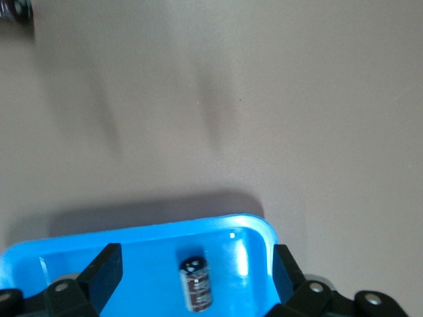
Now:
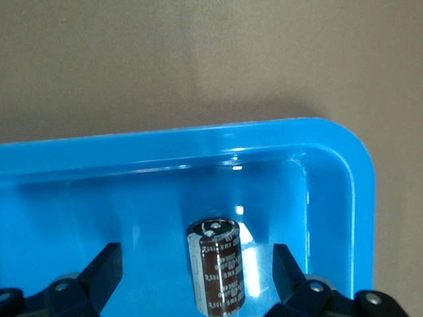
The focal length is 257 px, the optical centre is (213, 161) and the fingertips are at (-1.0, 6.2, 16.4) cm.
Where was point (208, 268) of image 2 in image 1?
[190, 288]
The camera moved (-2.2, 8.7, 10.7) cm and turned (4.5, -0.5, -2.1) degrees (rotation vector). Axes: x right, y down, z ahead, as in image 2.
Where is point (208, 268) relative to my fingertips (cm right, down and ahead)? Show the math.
Match in image 1: (190, 288)
Lens distortion: small
Corrected for the turn = (190, 288) rotated by (-4.5, 0.5, 2.1) degrees = (186, 313)
Shift in y = 313 - 268 = 45 px
Pixels from centre = 313 - 161 = 152 px
Depth = (focal length × move down - pixels from centre × move ahead) / shift = (257 × 8.7 - 152 × 10.7) / 45 = (2235.9 - 1626.4) / 45 = 609.5 / 45 = 13.5 cm
Right of the camera = (x - centre x) × depth / focal length = (208 - 213) × 13.5 / 257 = -0.3 cm
Down from the camera = (y - centre y) × depth / focal length = (268 - 161) × 13.5 / 257 = 5.6 cm
From the fingertips = (right, down, depth) - fingertips = (-0.3, 5.6, 13.5) - (-1.0, 6.2, 16.4) = (0.7, -0.6, -2.9) cm
Between the fingers? maybe
